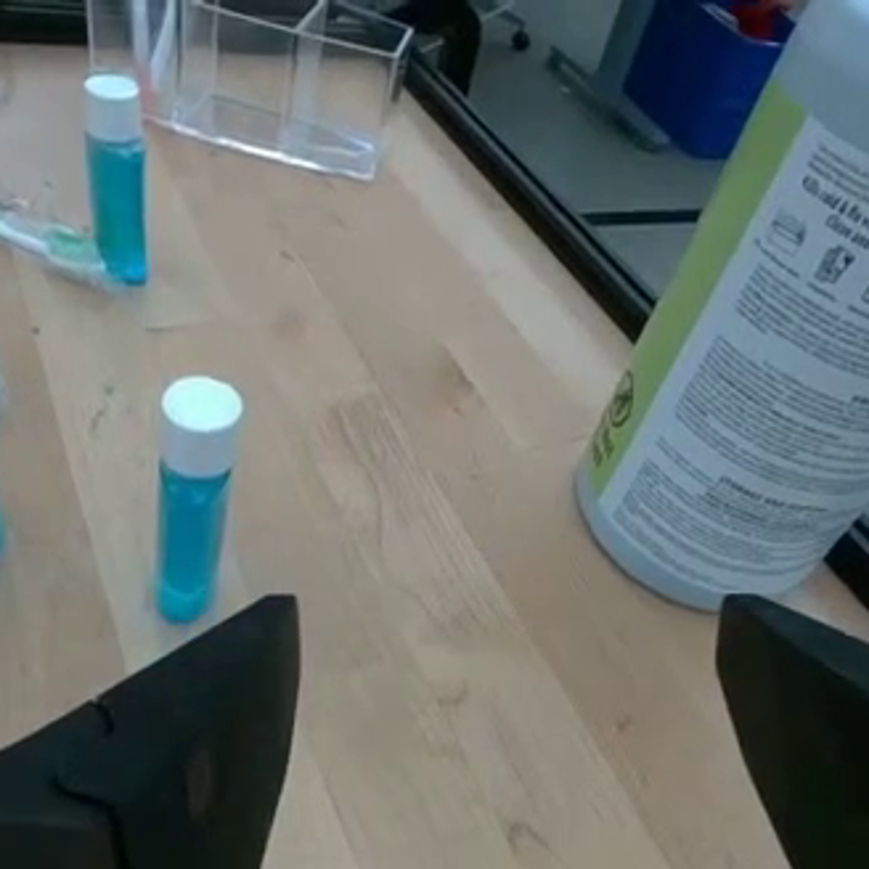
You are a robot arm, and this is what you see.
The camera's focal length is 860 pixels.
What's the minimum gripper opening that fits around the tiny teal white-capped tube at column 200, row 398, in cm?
2.0 cm
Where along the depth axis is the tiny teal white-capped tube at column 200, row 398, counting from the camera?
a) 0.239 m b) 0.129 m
a
